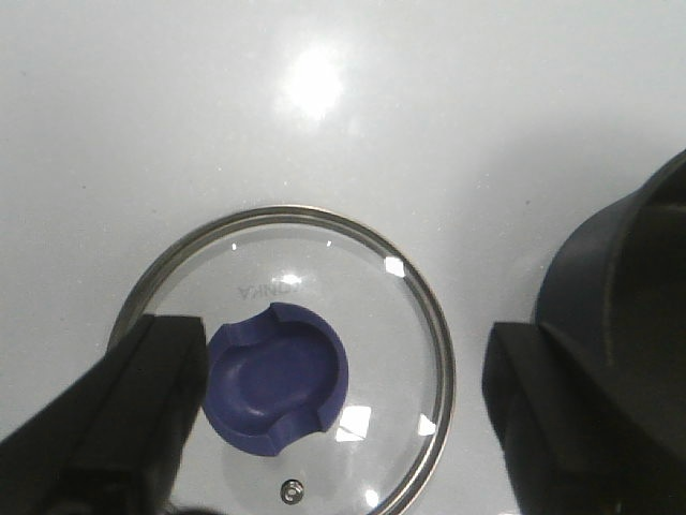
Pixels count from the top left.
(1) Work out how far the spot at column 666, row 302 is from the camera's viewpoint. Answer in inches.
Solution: Estimated at 11.1 in.
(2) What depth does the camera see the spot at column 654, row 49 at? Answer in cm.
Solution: It's 31.7 cm away.
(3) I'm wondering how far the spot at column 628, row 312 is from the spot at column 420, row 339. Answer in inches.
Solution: 4.4 in or so.
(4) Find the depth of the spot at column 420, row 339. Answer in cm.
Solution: Looks like 27.6 cm.
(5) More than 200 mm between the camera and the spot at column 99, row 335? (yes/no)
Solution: yes
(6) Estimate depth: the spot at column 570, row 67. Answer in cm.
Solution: About 31.4 cm from the camera.
